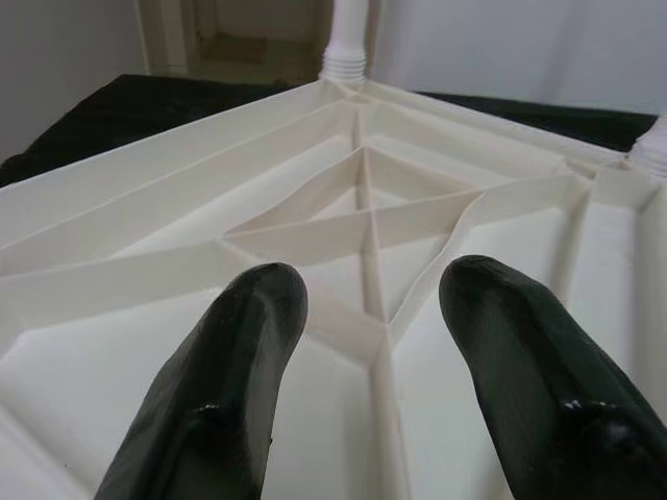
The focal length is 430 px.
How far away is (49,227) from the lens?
19.2 centimetres

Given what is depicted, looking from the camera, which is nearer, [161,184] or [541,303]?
[541,303]

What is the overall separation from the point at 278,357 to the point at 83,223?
164 millimetres

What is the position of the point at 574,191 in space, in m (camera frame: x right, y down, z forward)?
(0.161, -0.039, 0.284)

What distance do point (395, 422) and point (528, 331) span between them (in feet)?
0.23

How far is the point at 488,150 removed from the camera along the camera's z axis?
325 millimetres

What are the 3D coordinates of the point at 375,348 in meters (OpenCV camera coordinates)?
(0.015, 0.037, 0.157)

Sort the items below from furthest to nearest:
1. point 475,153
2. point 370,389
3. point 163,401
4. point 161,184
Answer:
point 475,153
point 161,184
point 370,389
point 163,401

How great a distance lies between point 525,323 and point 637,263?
0.693 feet

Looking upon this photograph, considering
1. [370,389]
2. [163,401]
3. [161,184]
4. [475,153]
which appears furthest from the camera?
[475,153]

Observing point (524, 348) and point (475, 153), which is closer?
point (524, 348)

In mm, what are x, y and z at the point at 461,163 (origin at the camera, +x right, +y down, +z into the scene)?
(100, -69, 338)

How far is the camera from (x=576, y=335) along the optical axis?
0.07m

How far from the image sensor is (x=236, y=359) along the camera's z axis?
0.208 feet

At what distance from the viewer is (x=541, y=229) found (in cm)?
25.6

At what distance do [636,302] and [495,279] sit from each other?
0.531ft

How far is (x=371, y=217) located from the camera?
8.54 inches

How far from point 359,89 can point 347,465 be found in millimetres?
344

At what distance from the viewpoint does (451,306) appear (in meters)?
0.10

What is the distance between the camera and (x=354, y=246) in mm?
220

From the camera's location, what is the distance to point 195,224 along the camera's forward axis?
235 mm

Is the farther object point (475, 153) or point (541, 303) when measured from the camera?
point (475, 153)

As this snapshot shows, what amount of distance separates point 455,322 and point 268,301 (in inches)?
1.70
